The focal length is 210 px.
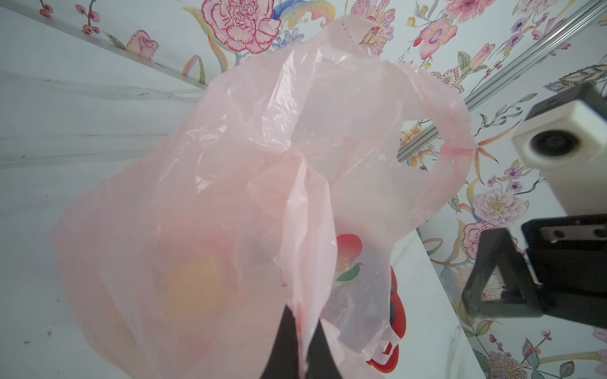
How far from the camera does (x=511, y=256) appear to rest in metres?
0.17

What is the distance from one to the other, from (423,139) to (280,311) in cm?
87.1

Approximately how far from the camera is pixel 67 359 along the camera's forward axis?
20.5 centimetres

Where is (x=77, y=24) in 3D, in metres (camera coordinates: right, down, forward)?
(-0.428, -0.289, 0.405)

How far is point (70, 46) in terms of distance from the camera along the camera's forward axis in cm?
36.9

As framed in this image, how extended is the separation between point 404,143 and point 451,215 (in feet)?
1.04

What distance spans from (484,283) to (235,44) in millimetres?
576

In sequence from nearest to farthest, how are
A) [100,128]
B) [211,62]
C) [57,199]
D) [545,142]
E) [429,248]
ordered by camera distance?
[545,142] < [57,199] < [100,128] < [211,62] < [429,248]

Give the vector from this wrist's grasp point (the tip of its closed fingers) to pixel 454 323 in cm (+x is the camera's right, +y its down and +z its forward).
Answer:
(43.8, 31.9, 50.9)

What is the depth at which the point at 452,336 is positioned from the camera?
56.7 cm

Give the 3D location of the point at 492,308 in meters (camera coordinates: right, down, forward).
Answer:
(0.139, 0.084, 0.153)

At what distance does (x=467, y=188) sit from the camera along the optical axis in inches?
28.74

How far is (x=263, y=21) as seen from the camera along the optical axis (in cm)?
46.6

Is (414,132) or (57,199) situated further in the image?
(414,132)

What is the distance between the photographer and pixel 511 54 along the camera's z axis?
0.65 metres

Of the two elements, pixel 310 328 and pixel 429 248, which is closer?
pixel 310 328

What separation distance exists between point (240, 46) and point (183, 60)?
13.6 centimetres

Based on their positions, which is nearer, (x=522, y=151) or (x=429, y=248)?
(x=522, y=151)

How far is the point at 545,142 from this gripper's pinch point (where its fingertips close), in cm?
17.9

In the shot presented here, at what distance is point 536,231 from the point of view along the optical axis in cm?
17.1

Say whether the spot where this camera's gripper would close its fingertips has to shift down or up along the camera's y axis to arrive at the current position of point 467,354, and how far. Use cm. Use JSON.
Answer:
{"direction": "down", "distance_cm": 37.1}

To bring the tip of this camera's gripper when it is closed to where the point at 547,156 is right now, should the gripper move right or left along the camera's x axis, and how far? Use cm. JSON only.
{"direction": "right", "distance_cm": 16.2}

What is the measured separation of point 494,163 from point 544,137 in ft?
2.38

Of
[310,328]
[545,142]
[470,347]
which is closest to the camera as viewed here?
[310,328]

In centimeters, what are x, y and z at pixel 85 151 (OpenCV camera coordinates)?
(-30.5, -4.4, 30.0)

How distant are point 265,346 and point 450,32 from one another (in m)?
0.78

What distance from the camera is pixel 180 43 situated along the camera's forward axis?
464 mm
